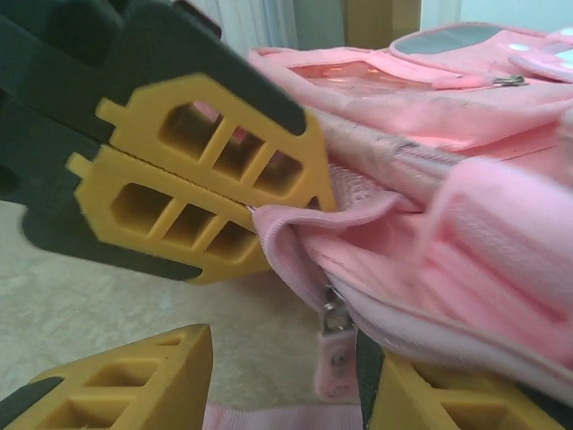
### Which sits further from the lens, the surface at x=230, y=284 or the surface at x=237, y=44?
the surface at x=237, y=44

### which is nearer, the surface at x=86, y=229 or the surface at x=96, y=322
the surface at x=86, y=229

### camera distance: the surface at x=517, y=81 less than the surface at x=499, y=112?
no

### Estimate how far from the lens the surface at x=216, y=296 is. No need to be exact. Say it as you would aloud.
nineteen centimetres

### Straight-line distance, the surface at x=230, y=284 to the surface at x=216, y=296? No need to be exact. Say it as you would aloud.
one centimetre

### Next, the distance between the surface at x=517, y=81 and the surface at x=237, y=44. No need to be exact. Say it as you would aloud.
fifty-four centimetres

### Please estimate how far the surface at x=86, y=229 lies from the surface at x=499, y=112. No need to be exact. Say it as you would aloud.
thirteen centimetres

